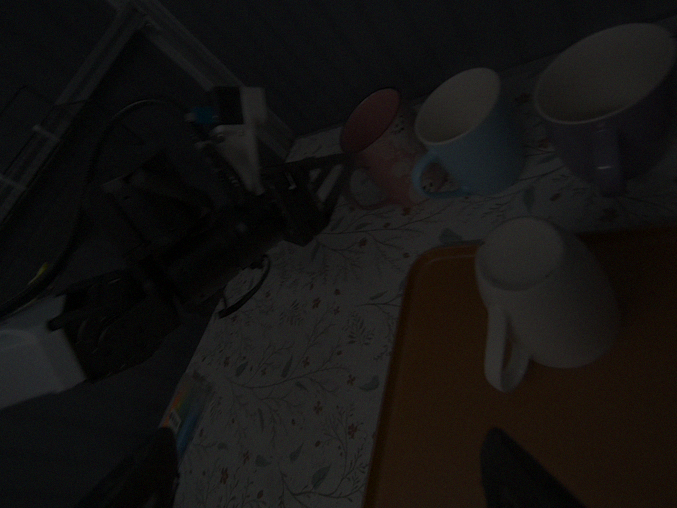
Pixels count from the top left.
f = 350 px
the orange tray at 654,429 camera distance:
22.0 centimeters
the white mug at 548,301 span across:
8.7 centimeters
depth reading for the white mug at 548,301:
21.0 centimeters
